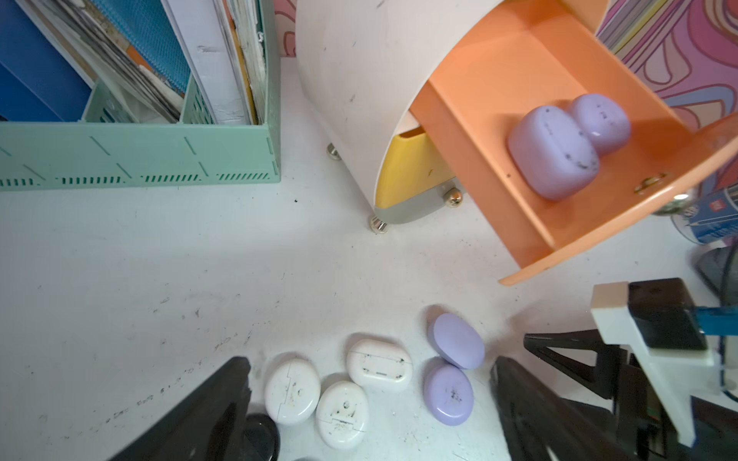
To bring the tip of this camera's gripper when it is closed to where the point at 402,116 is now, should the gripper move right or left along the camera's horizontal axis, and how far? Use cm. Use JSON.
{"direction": "right", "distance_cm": 2.0}

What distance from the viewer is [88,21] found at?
0.663 feet

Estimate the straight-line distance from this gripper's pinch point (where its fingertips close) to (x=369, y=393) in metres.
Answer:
0.19

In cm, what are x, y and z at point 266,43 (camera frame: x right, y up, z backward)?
(-12.7, 20.9, -31.4)

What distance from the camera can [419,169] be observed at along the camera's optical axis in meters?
0.22

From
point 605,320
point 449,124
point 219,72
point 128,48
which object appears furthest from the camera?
point 219,72

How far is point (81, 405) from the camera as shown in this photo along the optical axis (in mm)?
218

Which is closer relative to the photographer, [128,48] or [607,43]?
[128,48]

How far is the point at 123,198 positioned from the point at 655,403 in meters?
0.53

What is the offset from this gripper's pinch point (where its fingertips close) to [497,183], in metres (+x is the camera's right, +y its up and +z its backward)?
(0.070, 0.073, -0.047)

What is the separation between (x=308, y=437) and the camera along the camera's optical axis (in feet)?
0.77

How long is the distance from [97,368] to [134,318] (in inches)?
1.72

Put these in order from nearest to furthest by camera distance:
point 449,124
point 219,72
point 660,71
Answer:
point 449,124 → point 219,72 → point 660,71

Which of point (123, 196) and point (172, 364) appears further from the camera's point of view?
point (123, 196)

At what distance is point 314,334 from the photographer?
0.892 ft

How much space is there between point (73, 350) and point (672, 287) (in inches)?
18.59

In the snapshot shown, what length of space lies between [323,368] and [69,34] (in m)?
0.36

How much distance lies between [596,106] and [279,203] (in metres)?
0.32

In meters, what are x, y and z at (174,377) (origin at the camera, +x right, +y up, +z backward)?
(-0.180, -0.130, -0.237)

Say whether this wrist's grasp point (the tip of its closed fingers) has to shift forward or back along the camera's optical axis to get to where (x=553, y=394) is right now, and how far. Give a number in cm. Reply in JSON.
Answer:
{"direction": "back", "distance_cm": 2.1}

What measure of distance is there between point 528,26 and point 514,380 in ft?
0.98

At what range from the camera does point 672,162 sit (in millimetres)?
197

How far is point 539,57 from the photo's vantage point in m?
0.24

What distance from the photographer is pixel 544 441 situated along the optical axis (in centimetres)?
7.1

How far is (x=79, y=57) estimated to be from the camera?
0.25m

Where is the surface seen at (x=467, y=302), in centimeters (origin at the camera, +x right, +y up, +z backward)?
(11.9, -8.7, -31.5)

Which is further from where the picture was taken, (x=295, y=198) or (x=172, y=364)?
(x=295, y=198)
